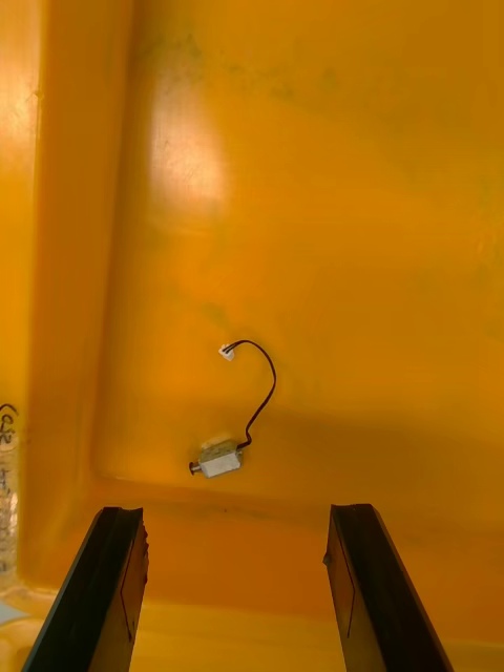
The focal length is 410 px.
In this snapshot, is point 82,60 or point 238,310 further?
point 238,310

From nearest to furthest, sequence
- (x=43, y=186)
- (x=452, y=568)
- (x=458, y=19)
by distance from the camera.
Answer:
(x=43, y=186)
(x=458, y=19)
(x=452, y=568)

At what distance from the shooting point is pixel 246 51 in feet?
0.56

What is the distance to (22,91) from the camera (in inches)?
4.77

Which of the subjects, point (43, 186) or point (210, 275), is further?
point (210, 275)

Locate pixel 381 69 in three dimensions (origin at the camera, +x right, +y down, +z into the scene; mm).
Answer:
(59, -108, 172)

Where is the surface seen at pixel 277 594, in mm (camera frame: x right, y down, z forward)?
(15, 115, 174)

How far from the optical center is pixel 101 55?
0.504ft

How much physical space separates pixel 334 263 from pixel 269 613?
0.15 metres

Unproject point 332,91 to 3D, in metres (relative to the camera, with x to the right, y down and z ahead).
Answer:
(0.038, -0.100, 0.174)

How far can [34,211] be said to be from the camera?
129 millimetres

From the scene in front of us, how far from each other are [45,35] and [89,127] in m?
0.04

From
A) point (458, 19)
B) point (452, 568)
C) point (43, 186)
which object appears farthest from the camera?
point (452, 568)

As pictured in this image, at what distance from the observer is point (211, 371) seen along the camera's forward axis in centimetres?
20.5

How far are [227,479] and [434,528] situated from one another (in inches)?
4.75

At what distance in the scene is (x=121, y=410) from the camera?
210mm

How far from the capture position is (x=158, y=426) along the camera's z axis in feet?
0.70

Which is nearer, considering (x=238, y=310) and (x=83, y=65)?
(x=83, y=65)

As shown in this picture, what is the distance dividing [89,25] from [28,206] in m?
0.07

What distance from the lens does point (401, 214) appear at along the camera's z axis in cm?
18.7

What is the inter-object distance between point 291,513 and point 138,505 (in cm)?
8.1

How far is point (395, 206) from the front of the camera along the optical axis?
186 mm

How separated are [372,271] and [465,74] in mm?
90
